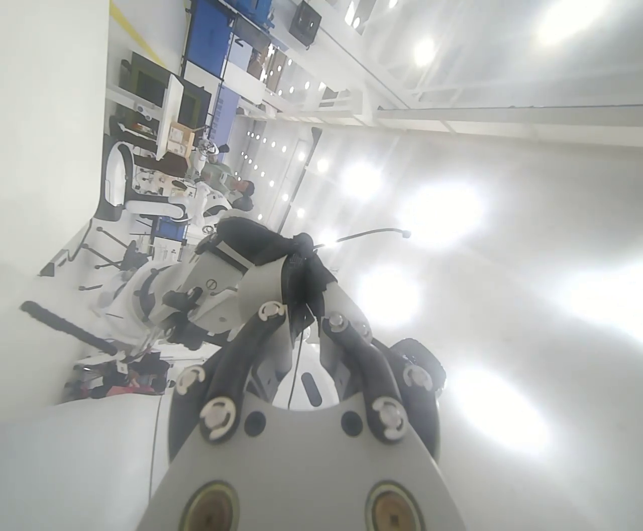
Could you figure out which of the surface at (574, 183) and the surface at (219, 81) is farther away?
surface at (219, 81)
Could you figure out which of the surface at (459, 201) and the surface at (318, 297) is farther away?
surface at (459, 201)
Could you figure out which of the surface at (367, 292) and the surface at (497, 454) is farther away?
surface at (367, 292)
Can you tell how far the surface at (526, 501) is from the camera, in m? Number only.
2.51
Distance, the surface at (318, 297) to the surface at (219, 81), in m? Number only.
6.67
